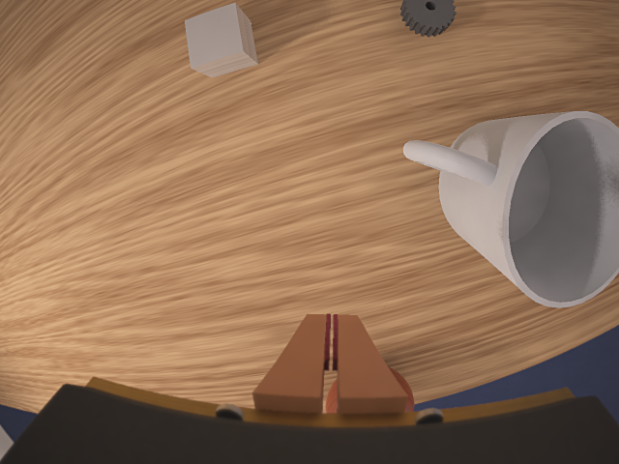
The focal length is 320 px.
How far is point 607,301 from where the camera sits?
206 mm

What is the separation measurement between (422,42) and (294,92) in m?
0.091

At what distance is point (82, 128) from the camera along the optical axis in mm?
217

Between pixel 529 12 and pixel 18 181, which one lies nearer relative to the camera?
pixel 529 12

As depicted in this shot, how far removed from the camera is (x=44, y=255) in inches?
10.10

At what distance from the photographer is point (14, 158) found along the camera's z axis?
0.232 m

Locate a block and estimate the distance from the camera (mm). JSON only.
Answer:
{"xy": [221, 41], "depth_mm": 160}

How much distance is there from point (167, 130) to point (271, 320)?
0.528 feet

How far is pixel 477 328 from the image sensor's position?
8.88 inches

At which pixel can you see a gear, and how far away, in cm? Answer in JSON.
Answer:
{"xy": [427, 17], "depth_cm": 15.8}

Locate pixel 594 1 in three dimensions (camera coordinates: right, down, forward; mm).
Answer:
(231, -192, 140)

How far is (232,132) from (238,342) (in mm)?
163

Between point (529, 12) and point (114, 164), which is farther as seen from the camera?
point (114, 164)

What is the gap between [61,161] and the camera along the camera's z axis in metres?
0.227

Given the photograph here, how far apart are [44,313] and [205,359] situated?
0.220 m

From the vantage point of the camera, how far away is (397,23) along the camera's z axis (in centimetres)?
17.5

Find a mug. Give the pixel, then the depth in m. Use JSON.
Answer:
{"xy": [550, 202], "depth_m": 0.185}

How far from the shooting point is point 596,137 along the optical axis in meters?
0.112

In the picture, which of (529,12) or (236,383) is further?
(236,383)

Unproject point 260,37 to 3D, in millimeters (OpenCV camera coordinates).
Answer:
(-34, -130, 187)
